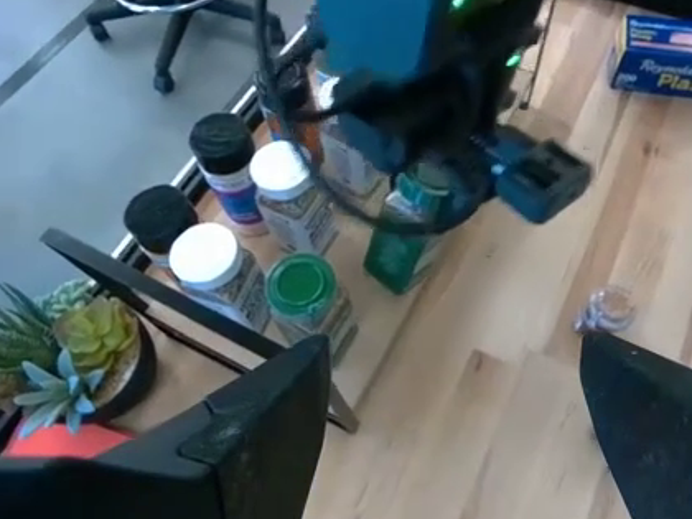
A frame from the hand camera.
In the camera's view, should the gripper head left or right to get from the white-capped jar at 294,205 to the potted plant at 66,338? left
If the white-capped jar at 294,205 tows the potted plant at 66,338 behind it, which way is the pair heading in the image, right or left? right
For the green-capped spice jar at 308,300 to stay on its side of the gripper but get farther away, must it move left or right in the camera's view? left
